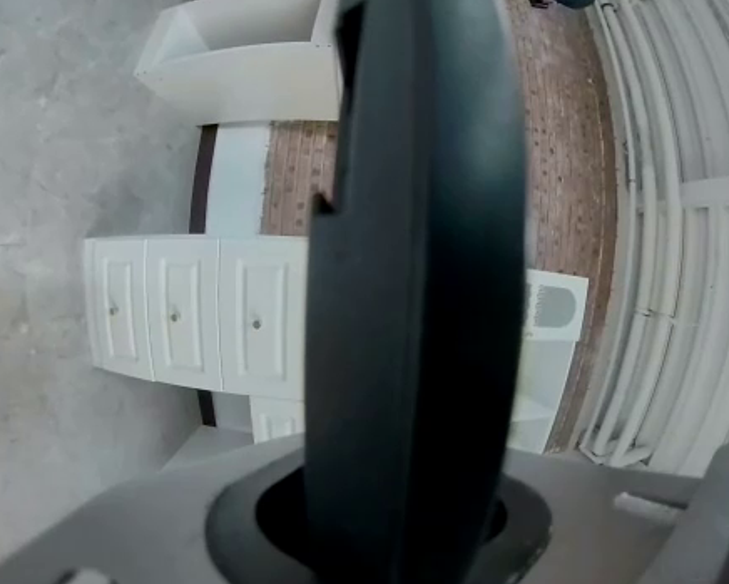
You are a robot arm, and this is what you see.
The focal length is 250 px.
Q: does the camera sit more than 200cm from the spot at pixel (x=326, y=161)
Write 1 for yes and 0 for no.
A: 0
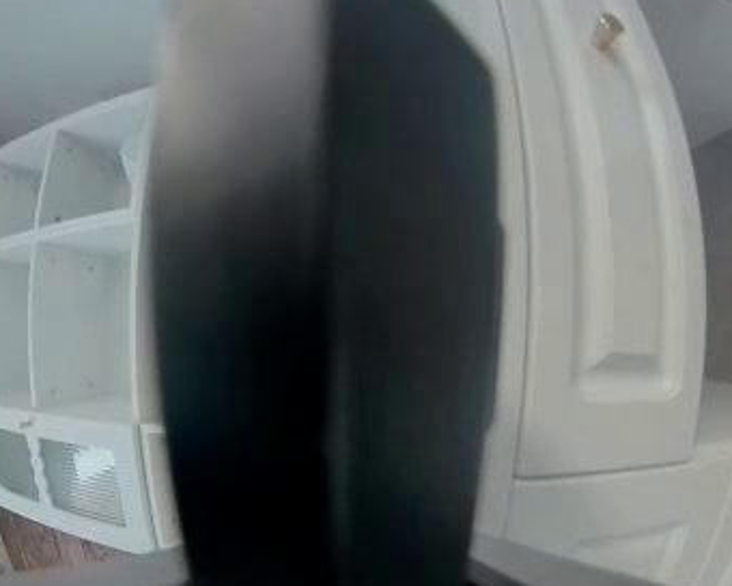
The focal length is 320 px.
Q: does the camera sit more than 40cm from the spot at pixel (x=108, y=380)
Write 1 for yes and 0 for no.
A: 1
